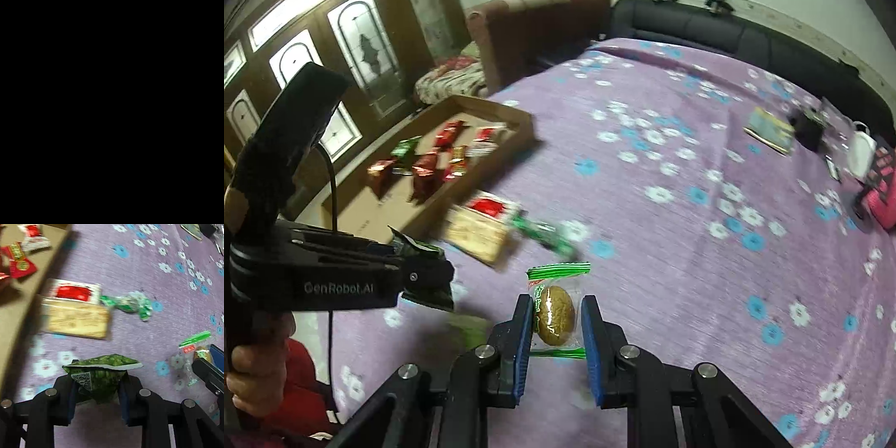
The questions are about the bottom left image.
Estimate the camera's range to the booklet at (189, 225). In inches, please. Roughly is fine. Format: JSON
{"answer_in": 13}
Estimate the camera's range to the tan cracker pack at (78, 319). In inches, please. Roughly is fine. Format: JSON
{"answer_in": 6}
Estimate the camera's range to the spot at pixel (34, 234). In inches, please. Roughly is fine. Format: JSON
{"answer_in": 6}
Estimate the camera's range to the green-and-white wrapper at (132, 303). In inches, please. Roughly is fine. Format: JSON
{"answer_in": 7}
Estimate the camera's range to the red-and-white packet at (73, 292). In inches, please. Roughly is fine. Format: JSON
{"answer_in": 7}
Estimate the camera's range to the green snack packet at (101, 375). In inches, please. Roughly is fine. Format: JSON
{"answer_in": 4}
